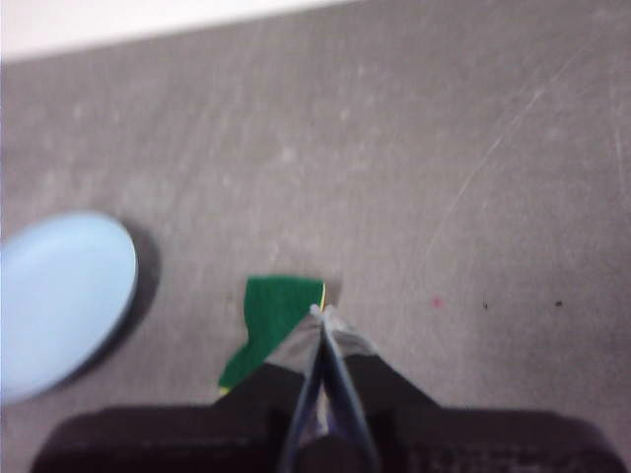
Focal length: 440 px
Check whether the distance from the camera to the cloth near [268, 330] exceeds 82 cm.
no
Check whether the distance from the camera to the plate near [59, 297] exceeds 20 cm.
yes
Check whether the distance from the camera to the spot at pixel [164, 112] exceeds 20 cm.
yes
